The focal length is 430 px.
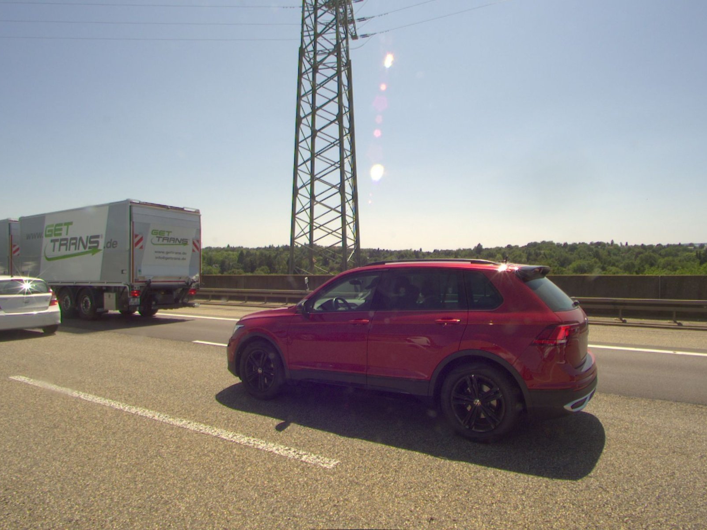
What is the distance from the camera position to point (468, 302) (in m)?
4.08

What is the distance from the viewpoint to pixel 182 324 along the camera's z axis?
42.8ft

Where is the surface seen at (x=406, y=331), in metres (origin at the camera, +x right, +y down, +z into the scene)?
(0.52, 0.63, 4.22)

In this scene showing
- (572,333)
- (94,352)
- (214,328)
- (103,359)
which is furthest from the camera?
(214,328)

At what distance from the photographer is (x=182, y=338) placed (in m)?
10.3

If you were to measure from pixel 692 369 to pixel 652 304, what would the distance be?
641 cm

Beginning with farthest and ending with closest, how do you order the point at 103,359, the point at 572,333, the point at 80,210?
the point at 80,210 > the point at 103,359 > the point at 572,333

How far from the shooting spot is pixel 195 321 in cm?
1394

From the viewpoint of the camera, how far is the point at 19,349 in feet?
29.0

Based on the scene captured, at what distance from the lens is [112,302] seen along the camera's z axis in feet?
44.9

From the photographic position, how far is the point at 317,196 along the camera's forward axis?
53.6 meters

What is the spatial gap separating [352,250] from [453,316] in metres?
45.8

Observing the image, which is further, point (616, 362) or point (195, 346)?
point (195, 346)

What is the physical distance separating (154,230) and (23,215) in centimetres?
730

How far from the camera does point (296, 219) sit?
159 ft

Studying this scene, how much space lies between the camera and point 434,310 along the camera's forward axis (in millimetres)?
4205

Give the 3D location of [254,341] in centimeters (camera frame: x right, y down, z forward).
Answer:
(-127, 95, 557)

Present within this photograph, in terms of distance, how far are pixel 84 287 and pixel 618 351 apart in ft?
51.3

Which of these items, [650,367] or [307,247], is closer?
[650,367]

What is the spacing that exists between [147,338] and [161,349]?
1.77 m

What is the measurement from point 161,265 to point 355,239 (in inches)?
1527

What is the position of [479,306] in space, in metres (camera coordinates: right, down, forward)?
(1.17, 0.37, 4.01)

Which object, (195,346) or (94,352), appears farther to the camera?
(195,346)
